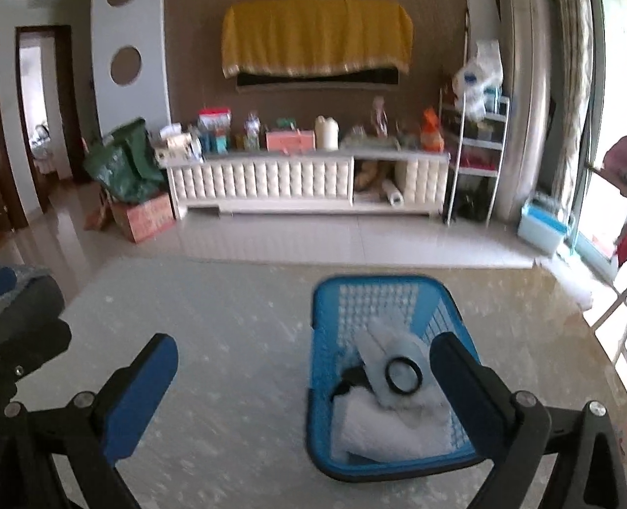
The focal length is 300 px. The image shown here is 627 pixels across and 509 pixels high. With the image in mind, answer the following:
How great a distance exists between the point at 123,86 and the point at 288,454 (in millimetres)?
2372

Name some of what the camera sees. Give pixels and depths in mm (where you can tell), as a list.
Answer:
- blue perforated plastic basket (327, 356)
- pale marbled tabletop (229, 356): 442 mm
- folded white fluffy cloth (391, 429)
- black ring (404, 375)

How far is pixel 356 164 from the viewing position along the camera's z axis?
1.781 m

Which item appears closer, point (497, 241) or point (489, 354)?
point (489, 354)

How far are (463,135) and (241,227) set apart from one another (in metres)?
1.365

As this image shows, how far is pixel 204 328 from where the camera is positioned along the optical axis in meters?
0.492

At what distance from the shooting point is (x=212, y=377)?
40.5cm

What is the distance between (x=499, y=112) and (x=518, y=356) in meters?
1.538

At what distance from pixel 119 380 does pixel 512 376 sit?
505 millimetres

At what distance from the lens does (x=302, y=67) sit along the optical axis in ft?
5.022

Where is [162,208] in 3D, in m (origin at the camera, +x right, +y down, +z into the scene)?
(-0.897, -0.272, 1.610)

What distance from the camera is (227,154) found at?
5.225 feet

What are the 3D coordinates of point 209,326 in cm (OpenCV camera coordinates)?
(-18.2, 12.7, 49.6)

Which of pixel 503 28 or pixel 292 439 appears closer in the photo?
pixel 292 439

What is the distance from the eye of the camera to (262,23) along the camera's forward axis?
1.378m

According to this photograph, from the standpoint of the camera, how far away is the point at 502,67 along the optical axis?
4.126 feet

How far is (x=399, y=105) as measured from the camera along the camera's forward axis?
1.656m

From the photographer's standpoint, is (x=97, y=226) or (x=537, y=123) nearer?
(x=537, y=123)
